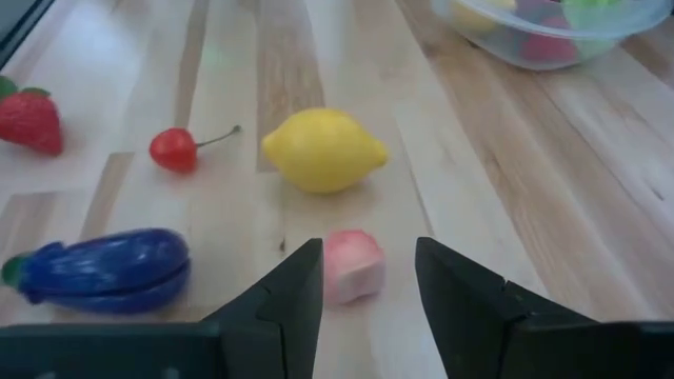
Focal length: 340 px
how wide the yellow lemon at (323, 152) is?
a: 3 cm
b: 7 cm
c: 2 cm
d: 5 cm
d
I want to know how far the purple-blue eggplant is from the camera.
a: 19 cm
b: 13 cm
b
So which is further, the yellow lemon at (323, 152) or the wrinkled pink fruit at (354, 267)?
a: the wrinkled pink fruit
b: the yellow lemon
b
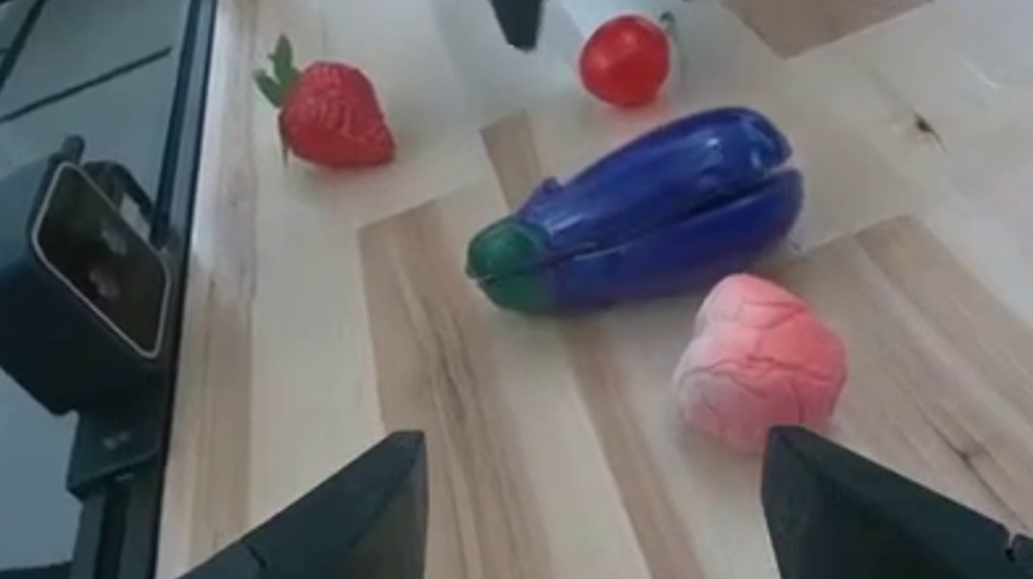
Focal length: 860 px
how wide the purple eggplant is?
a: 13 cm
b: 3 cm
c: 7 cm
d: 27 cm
b
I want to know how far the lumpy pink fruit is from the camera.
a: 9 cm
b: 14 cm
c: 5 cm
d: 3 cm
b
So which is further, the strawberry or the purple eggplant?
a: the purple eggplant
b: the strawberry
b
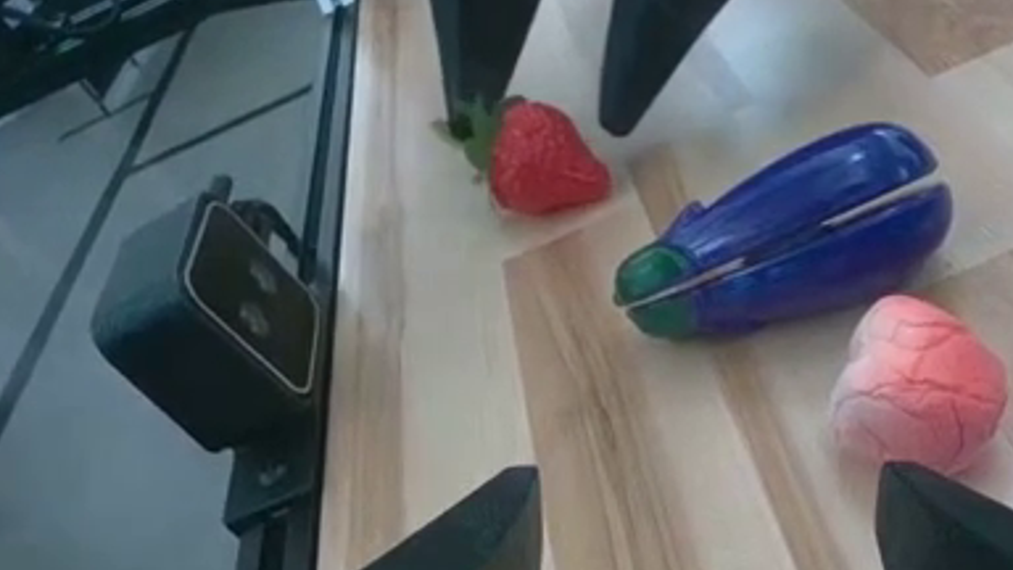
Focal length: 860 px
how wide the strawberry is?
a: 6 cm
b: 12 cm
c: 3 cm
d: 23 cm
c
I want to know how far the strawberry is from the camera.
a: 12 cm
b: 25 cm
b
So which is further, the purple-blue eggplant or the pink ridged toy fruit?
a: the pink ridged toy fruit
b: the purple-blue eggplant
b
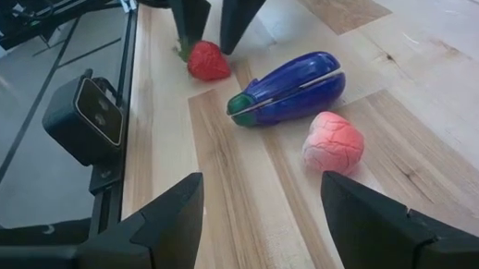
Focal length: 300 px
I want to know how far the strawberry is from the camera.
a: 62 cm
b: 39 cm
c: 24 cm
c
